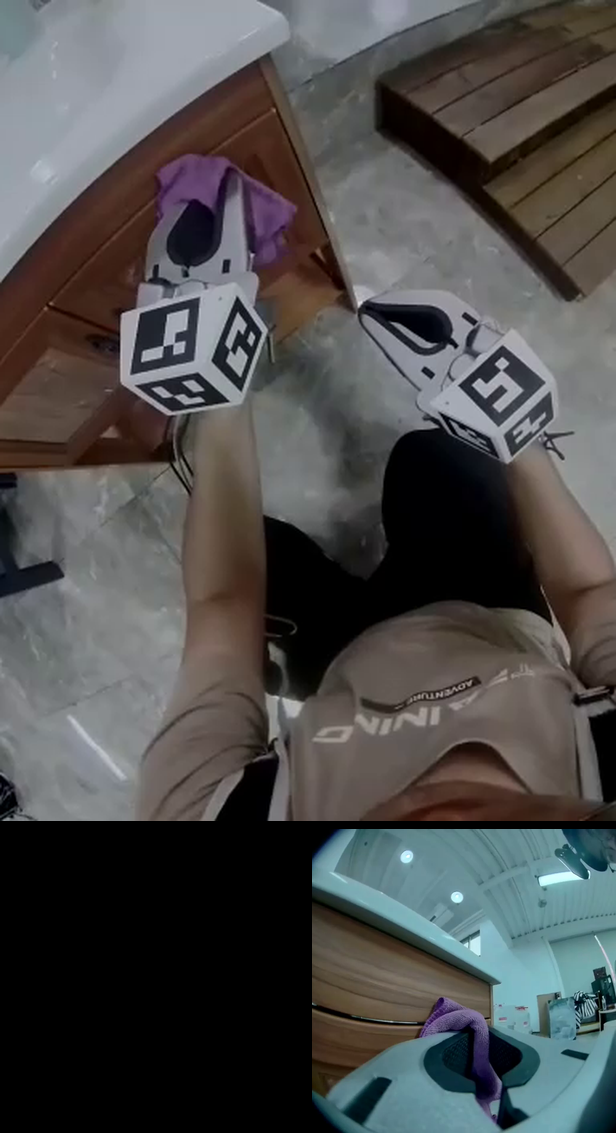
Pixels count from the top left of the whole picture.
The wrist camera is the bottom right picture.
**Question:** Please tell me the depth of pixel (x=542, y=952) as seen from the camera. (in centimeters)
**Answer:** About 191.7 centimeters.

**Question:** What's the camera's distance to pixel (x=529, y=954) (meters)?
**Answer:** About 2.197 meters.

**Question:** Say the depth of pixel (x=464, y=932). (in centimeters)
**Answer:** About 492.7 centimeters.

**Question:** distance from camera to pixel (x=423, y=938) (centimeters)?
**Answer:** About 7.9 centimeters.

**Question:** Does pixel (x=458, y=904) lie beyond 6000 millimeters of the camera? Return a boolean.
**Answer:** False

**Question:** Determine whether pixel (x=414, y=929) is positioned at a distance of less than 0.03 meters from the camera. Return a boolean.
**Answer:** False

